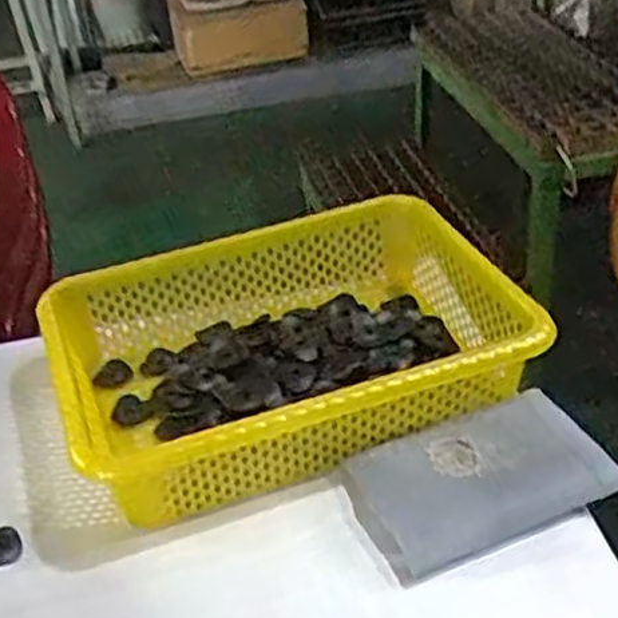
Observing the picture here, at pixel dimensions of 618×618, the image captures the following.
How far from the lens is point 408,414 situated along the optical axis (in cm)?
64.0

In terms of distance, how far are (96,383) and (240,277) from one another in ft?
0.51

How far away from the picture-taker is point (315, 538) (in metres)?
0.61

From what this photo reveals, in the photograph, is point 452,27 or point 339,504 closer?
point 339,504

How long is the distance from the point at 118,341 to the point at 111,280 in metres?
0.06

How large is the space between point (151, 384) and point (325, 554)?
232mm

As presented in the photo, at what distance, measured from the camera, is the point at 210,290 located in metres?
0.79

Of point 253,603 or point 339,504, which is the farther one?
point 339,504

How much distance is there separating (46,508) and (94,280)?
202mm

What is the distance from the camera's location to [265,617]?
0.56 meters

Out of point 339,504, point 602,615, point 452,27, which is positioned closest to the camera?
point 602,615

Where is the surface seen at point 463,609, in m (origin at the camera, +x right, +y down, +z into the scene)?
(0.099, 0.193, 0.564)

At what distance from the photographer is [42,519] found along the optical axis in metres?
0.63

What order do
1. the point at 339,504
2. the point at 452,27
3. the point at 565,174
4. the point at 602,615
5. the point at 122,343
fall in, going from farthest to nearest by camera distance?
the point at 452,27 → the point at 565,174 → the point at 122,343 → the point at 339,504 → the point at 602,615

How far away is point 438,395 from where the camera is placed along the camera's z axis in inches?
25.20

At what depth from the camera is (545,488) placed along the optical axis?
1.966 ft

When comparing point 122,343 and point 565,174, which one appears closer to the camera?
point 122,343

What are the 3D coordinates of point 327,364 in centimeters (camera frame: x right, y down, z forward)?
(1.5, 4.6, 73.5)

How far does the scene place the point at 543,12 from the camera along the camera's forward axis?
76.26 inches

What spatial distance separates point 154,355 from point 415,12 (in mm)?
1563

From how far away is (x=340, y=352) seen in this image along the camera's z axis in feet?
2.46

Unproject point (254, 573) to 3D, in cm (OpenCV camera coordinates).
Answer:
(-3.7, 17.9, 59.0)

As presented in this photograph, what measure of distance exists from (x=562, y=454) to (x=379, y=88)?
161.9cm
